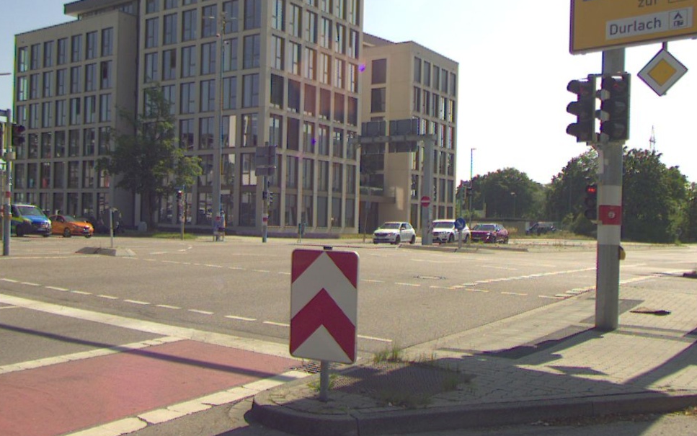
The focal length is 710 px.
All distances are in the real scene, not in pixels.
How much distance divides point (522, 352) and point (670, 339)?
256cm

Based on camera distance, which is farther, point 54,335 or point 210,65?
point 210,65

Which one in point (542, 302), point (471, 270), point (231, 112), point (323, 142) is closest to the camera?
point (542, 302)

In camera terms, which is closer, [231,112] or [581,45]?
[581,45]

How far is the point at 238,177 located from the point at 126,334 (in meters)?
59.0

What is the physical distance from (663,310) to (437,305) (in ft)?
10.4

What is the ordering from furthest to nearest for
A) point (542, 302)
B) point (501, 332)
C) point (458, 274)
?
point (458, 274), point (542, 302), point (501, 332)

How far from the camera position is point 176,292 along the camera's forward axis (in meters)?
10.9

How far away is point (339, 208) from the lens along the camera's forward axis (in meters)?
75.8

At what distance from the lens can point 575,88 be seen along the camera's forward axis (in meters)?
9.78

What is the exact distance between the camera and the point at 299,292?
513 cm

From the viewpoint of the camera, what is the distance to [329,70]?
73671 millimetres

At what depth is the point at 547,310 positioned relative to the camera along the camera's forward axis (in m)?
10.6

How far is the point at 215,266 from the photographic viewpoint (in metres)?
16.0

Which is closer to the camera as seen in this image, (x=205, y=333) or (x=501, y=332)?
(x=205, y=333)

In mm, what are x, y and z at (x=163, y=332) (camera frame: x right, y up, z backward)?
(-2058, -1228, -7716)

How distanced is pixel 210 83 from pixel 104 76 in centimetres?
1647

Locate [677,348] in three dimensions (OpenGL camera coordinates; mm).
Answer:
(3396, -1311, -7912)

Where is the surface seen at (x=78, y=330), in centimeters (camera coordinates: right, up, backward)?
(-301, -121, -762)

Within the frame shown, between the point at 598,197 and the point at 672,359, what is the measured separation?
9.60 ft

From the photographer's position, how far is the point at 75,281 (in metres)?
11.9

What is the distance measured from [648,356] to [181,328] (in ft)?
16.0

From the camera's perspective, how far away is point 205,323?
8.52m
